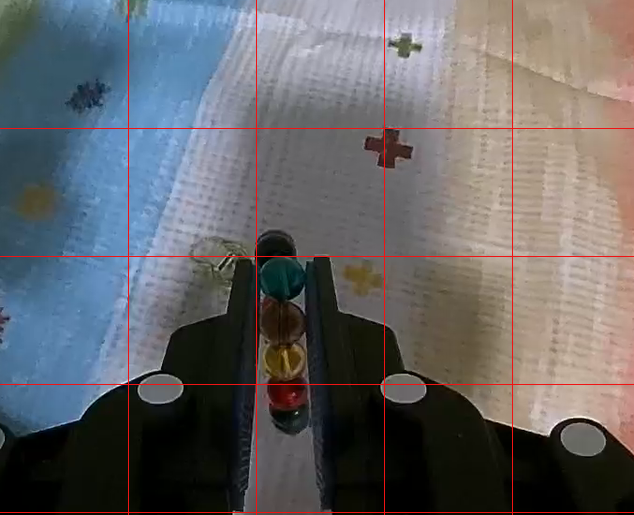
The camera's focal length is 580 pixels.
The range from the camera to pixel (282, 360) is 0.119 metres.
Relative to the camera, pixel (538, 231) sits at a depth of 0.228 metres.
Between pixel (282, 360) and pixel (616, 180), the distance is 0.193 metres.
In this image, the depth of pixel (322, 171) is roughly 0.236 metres.
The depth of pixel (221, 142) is 0.241 metres.
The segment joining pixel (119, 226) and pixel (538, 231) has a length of 0.173 metres.
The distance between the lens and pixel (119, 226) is 0.226 metres.
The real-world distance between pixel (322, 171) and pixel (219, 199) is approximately 0.044 metres.
